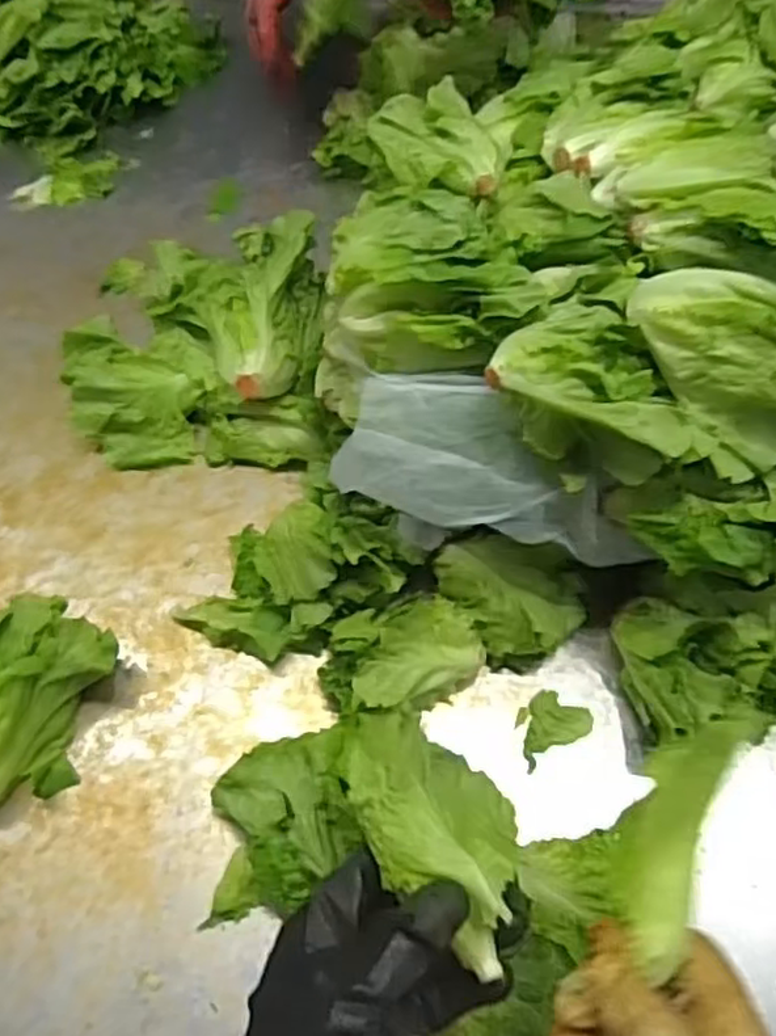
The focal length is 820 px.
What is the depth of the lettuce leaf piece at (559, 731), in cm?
52.2
